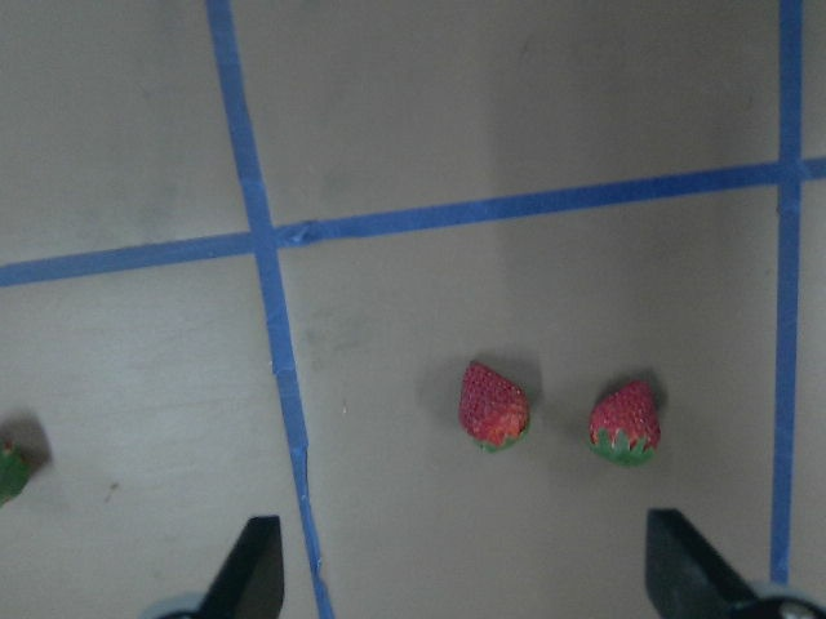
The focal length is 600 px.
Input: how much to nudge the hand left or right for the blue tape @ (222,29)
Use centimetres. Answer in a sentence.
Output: Centering the tool tip on the blue tape @ (222,29) calls for a sideways translation of 9.2 centimetres to the left.
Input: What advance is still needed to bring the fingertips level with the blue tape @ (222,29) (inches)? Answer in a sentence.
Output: The forward distance from the fingertips along the gripper's pointing direction to the blue tape @ (222,29) is 4.0 inches.
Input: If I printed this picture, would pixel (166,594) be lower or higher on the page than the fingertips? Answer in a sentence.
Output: Pixel (166,594) is lower in the picture.
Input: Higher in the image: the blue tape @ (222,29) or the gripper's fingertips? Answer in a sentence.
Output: In the image, the blue tape @ (222,29) appears higher than the gripper's fingertips.
